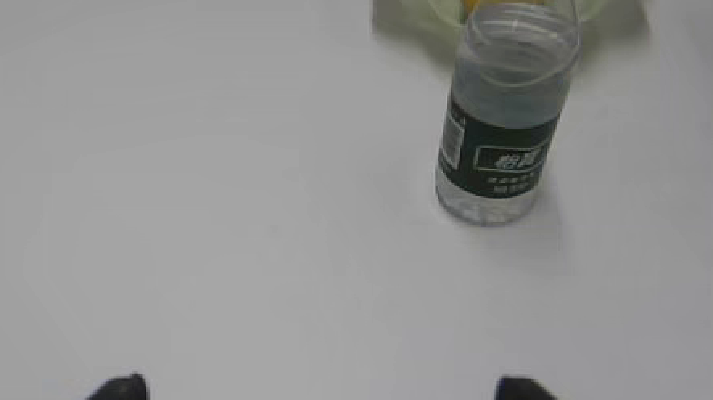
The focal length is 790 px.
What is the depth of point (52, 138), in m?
0.506
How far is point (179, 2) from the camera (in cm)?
60.7
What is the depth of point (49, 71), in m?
0.553
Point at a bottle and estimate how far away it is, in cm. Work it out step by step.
Location: (519, 40)
Edges: (458, 48), (569, 80)
Size in the image = √((569 - 458)² + (80 - 48)²) = 116 px
Real size ≈ 5.5 cm
Depth = focal length · real size / size in the image = 790 · 5.5 / 116 = 37.5 cm
